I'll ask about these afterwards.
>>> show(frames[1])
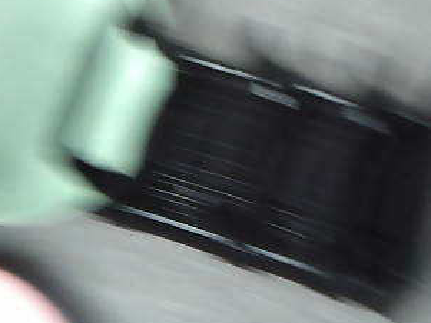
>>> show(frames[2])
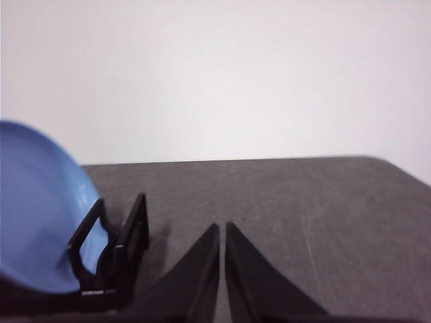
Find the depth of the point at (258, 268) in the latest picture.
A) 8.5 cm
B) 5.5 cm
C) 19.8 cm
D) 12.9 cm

A

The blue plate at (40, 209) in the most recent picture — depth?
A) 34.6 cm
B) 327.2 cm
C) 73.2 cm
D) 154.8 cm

A

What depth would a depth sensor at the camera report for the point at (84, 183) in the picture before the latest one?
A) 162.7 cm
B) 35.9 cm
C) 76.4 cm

B

